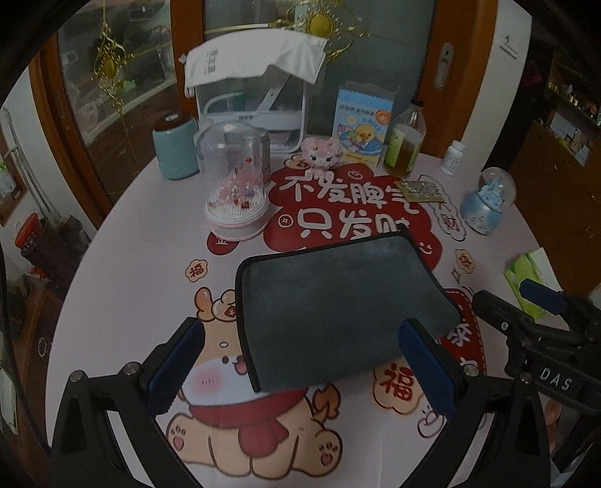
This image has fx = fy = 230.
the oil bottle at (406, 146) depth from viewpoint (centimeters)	42.8
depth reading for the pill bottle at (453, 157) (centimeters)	50.2
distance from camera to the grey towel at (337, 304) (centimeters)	29.3
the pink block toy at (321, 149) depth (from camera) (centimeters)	41.7
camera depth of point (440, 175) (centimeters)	53.9
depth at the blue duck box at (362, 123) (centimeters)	44.1
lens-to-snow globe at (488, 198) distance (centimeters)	36.2
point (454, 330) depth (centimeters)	28.3
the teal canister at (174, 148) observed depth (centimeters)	39.1
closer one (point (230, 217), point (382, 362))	point (382, 362)
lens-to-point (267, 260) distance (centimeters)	32.6
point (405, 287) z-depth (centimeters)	31.1
